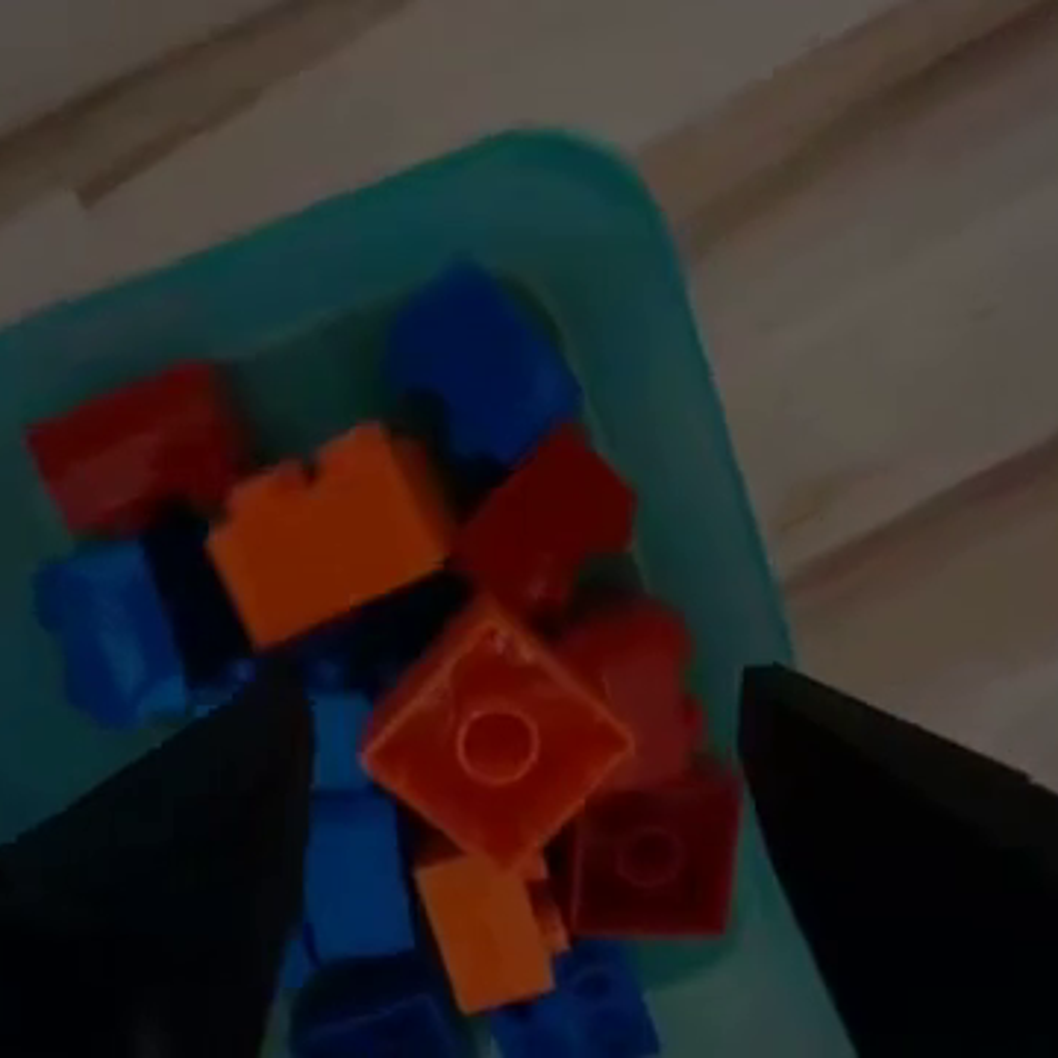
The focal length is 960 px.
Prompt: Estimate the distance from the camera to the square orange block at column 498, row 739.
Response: about 14.9 centimetres

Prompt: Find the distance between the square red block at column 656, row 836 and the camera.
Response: about 18.5 centimetres

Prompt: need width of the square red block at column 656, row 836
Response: about 3.2 centimetres

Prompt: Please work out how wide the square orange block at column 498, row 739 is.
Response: about 3.4 centimetres

